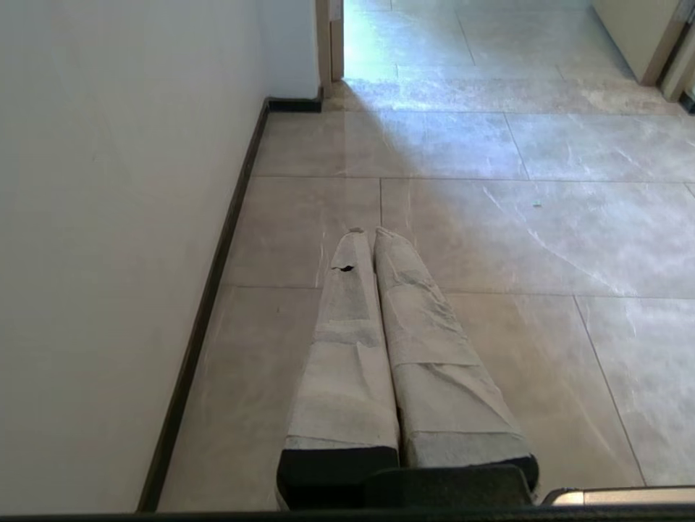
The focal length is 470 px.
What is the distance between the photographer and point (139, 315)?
680mm

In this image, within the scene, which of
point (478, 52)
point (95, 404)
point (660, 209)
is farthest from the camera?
point (478, 52)

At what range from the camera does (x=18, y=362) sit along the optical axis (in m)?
0.430

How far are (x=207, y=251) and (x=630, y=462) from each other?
85.3 centimetres

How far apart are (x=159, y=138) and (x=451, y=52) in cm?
152.7

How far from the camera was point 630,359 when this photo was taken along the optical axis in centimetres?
90.5

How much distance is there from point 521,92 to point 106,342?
1.572 meters

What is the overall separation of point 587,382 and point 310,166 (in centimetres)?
87.9

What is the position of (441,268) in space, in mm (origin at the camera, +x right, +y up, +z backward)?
(209, -18, -1072)

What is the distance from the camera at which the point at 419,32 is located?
2.083 meters

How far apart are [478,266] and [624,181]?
550mm

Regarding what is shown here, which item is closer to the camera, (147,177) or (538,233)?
(147,177)

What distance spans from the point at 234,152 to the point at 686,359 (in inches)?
42.07

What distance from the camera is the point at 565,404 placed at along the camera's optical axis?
83.9 cm

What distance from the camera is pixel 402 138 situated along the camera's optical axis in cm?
146.5

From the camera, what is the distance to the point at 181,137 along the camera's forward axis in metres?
0.827

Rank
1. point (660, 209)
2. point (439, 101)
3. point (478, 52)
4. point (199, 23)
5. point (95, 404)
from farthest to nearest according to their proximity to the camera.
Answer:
point (478, 52), point (439, 101), point (660, 209), point (199, 23), point (95, 404)

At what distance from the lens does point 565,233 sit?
1154mm

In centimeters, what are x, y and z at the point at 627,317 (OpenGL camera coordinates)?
(56.6, -11.6, -97.5)

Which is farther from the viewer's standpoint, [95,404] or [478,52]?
[478,52]

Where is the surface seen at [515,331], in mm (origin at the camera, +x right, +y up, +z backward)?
(331, -141, -951)

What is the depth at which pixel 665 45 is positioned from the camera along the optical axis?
159.1 centimetres

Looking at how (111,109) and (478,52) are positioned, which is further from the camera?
(478,52)
